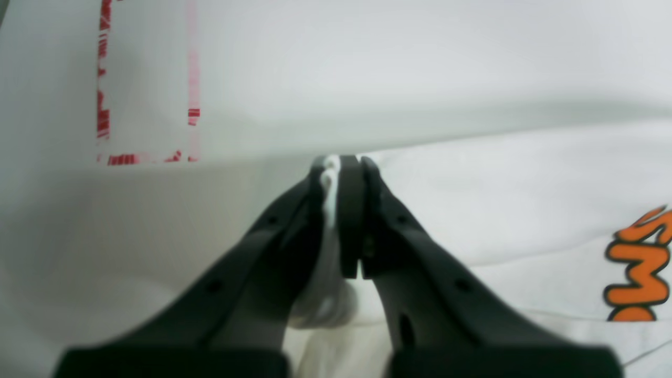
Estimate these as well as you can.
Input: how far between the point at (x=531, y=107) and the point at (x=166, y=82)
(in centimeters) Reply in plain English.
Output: 29.3 centimeters
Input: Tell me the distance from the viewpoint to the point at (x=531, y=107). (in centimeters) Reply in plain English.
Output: I'd estimate 21.4 centimeters.
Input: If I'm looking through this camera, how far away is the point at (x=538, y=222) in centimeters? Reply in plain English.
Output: Maybe 18.8 centimeters.
